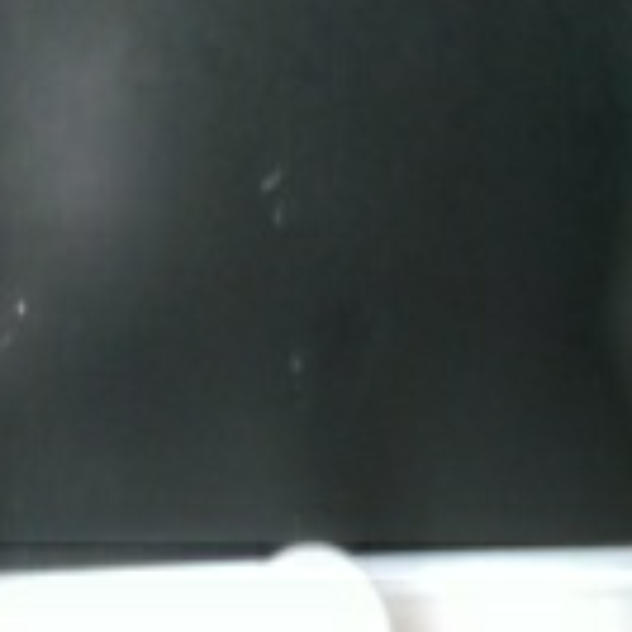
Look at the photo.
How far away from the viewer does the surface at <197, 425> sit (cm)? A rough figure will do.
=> Estimated at 10 centimetres.
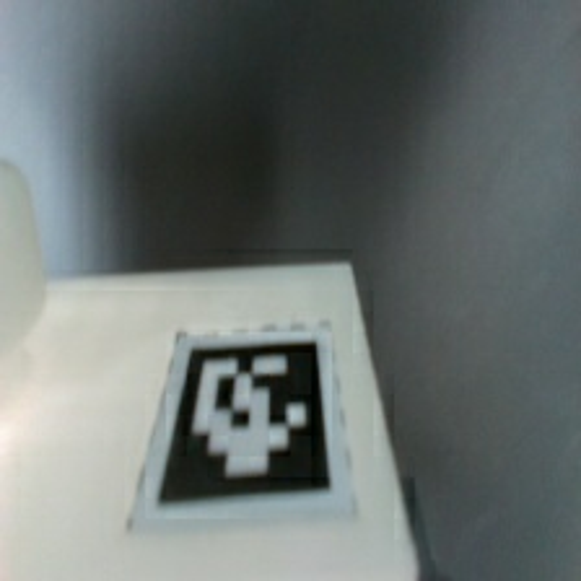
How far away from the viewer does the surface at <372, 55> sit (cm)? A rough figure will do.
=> Estimated at 11 centimetres.
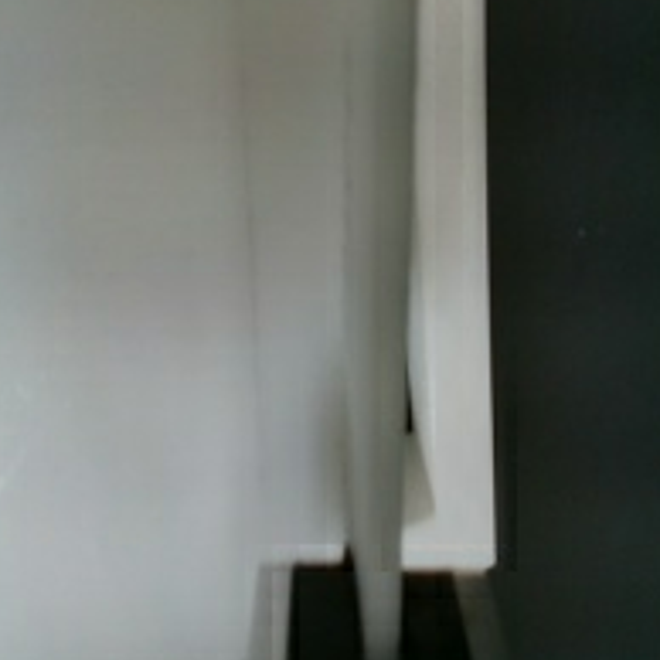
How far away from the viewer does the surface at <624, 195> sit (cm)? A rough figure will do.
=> Estimated at 19 centimetres.
